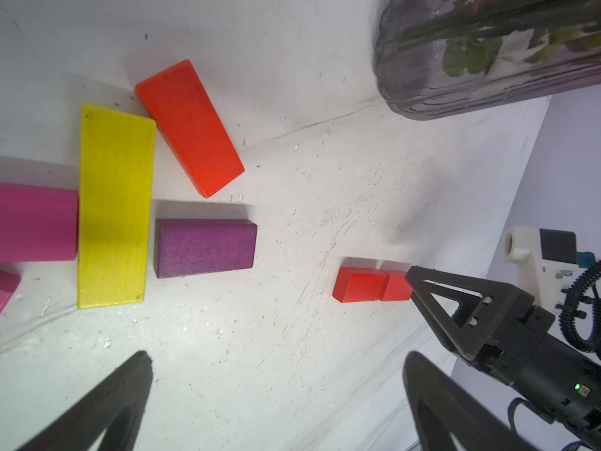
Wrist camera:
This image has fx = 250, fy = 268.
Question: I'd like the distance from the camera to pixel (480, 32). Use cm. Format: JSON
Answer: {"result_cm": 16}

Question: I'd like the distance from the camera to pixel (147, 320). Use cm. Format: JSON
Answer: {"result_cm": 15}

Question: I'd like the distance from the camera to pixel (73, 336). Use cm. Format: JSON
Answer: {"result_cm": 13}

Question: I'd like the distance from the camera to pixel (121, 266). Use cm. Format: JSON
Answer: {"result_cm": 12}

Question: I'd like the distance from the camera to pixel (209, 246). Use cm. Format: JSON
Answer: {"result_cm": 15}

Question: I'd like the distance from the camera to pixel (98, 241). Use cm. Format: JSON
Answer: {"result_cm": 11}

